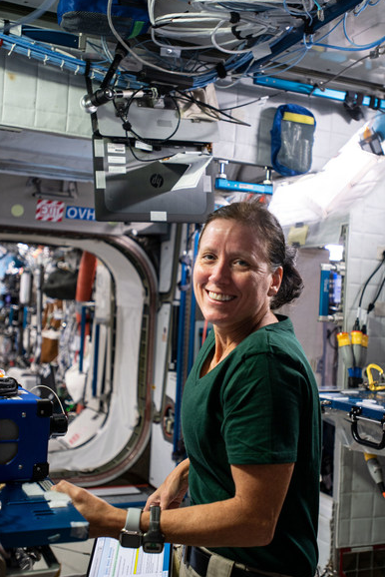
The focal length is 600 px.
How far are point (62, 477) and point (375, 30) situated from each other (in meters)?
4.94

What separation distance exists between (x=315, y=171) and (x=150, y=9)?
209 cm

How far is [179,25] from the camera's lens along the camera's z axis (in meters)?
3.16

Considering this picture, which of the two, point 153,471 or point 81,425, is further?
point 81,425

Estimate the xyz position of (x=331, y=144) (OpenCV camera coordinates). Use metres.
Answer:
(1.07, -1.10, 4.56)

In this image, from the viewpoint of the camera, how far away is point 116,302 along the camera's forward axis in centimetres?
750

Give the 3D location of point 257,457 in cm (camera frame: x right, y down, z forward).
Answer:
(17, 45, 160)

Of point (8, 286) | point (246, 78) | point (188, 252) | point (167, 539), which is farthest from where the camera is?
point (8, 286)

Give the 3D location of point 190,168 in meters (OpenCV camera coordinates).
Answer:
(-0.01, -0.75, 3.73)

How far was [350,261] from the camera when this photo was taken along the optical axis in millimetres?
4364

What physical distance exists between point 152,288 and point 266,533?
5.15 meters

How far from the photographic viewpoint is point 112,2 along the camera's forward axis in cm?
309

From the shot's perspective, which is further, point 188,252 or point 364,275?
point 188,252

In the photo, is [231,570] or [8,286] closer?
[231,570]

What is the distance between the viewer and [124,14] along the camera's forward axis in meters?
3.12

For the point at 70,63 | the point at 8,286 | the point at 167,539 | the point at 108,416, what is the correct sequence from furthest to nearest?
the point at 8,286
the point at 108,416
the point at 70,63
the point at 167,539

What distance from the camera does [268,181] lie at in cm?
435

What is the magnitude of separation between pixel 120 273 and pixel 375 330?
11.3 ft

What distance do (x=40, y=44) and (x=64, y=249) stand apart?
23.5ft

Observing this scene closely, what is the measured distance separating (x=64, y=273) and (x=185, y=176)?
5.88 metres

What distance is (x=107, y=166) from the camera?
3.51 meters

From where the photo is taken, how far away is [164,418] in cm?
632

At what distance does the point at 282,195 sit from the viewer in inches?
198
